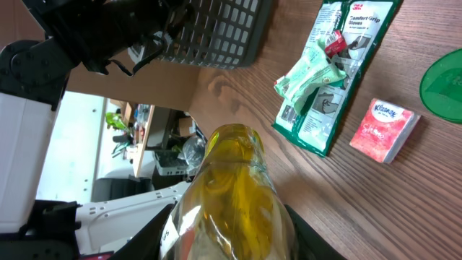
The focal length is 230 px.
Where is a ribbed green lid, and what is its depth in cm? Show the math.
Pixel: (442, 79)
Edge pixels: (441, 58), (441, 117)
Span in the image = 117 - 58 = 59 px
Real span: about 5.4 cm
Distance from the camera = focal length * real span / span in the image = 230 * 5.4 / 59 = 21.1 cm
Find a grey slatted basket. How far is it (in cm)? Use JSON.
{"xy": [217, 42], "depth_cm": 53.0}
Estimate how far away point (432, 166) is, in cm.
27.7
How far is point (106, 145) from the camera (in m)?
2.477
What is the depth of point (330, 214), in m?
0.384
